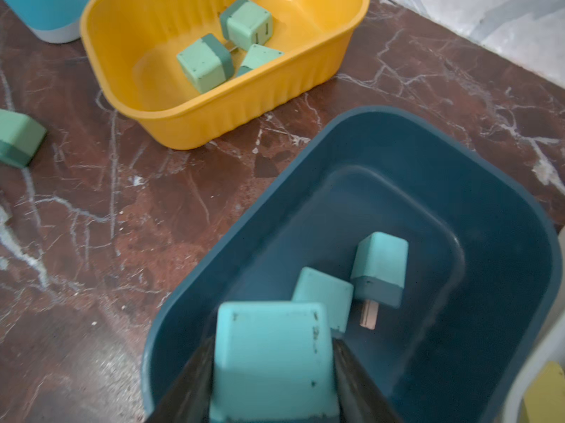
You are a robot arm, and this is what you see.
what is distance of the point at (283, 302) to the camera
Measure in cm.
8.5 cm.
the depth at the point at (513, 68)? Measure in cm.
27.8 cm.
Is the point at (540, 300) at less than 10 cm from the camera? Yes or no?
No.
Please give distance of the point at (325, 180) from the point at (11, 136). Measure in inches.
11.8 in.
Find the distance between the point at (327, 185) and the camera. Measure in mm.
226 mm.
